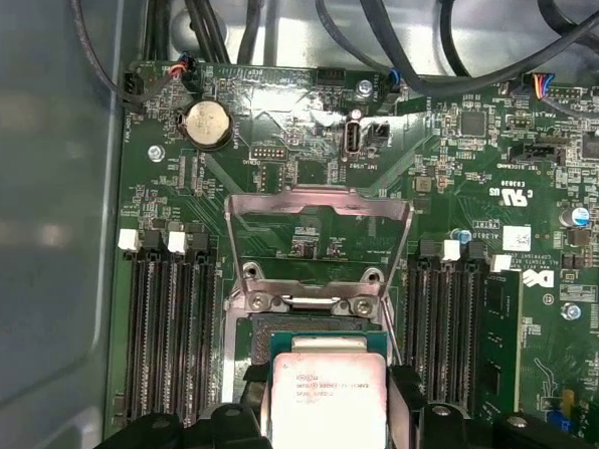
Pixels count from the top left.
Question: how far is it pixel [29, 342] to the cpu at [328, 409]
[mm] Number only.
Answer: 105

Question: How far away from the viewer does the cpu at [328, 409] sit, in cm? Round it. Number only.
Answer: 14

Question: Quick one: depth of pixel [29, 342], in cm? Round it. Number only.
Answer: 13

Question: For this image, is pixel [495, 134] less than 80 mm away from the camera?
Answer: Nope.

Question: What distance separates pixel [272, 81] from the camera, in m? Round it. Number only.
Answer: 0.19

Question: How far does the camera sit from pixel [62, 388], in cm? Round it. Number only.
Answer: 15

